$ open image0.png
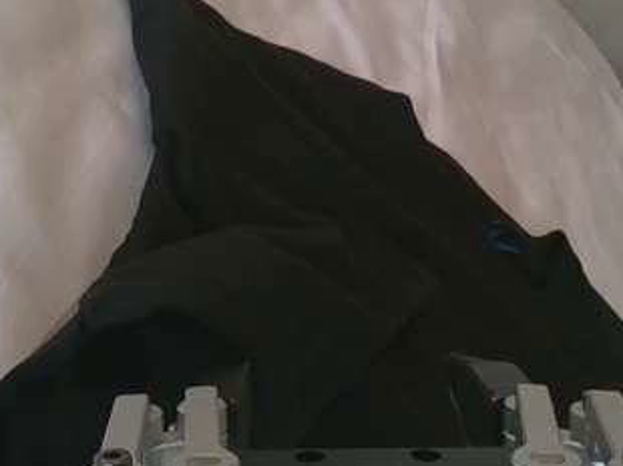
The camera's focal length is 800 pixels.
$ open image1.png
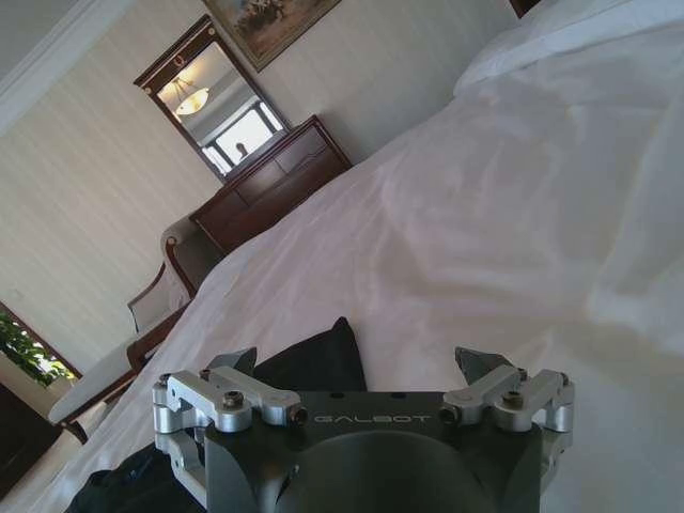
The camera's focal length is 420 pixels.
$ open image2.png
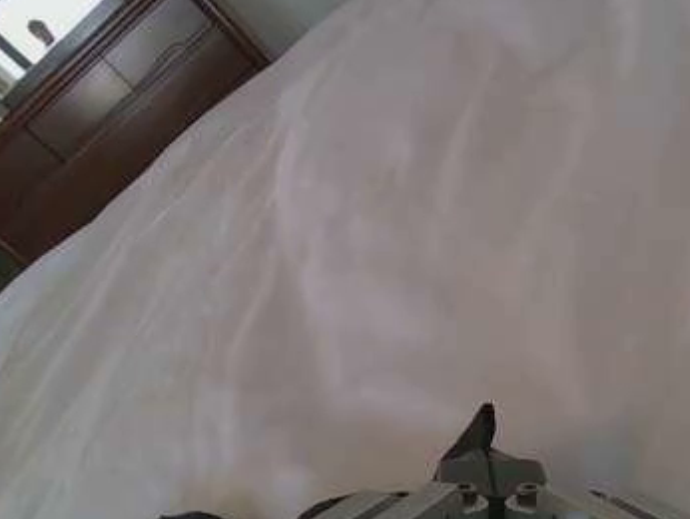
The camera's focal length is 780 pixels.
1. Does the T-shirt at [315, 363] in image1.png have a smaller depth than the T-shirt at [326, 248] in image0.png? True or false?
False.
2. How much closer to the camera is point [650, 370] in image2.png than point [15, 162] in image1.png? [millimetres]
3131 mm.
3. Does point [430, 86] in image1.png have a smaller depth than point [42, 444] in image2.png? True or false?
False.
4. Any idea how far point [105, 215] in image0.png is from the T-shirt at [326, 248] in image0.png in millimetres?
101 mm.
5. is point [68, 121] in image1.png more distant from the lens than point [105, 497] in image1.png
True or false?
True.
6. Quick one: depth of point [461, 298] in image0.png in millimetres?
405 mm.
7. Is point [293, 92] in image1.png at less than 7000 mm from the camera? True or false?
True.
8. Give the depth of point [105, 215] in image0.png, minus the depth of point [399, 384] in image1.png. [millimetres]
-48 mm.
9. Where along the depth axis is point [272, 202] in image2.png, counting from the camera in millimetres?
602 mm.
